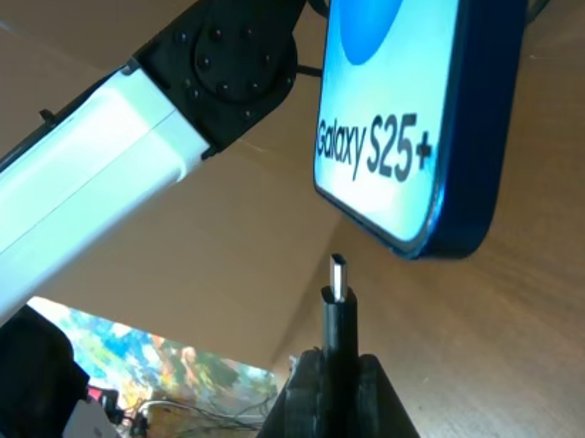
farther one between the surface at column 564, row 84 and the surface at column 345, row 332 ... surface at column 564, row 84
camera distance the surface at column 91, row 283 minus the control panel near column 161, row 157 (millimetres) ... Not visible
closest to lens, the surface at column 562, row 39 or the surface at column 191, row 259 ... surface at column 562, row 39
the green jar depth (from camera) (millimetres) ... Green jar not found
